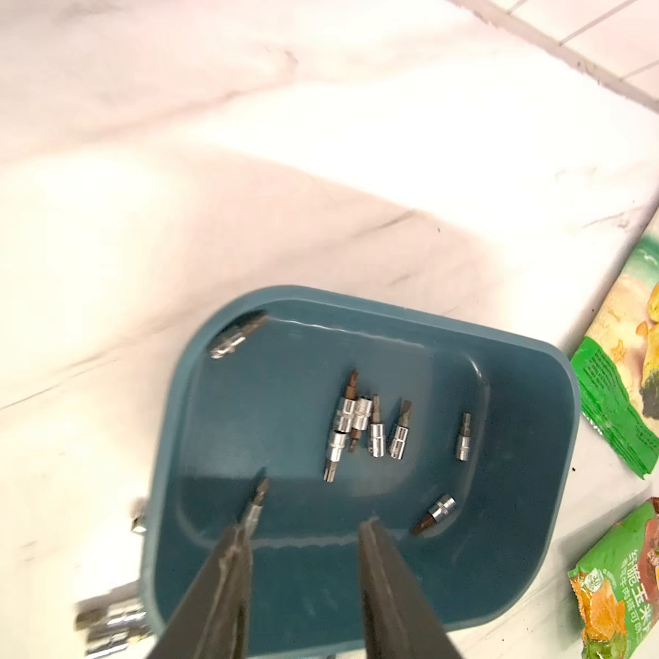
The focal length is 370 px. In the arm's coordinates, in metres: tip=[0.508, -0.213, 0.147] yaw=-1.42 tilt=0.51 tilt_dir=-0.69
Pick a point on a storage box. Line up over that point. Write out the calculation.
Storage box: pixel (548, 446)
Spot straight below the gripper: (200, 393)
Gap right in the image ≈ 0.203 m
Gap up in the image ≈ -0.038 m
Image right, in the arm's axes = (cos(yaw), sin(yaw)) = (cos(-1.42), sin(-1.42)) = (0.150, -0.989)
Image up, in the arm's axes = (-sin(yaw), cos(yaw)) = (0.989, 0.150)
Move = gap right × image right + gap up × image up = 0.203 × (0.150, -0.989) + (-0.038) × (0.989, 0.150) = (-0.007, -0.206) m
Target = tip + move = (0.508, -0.213) + (-0.007, -0.206) = (0.501, -0.419) m
Distance to move = √((-0.007)² + (-0.206)²) = 0.206 m
Lined up before moving (within 0.02 m)? 0.206 ≥ 0.02, so no
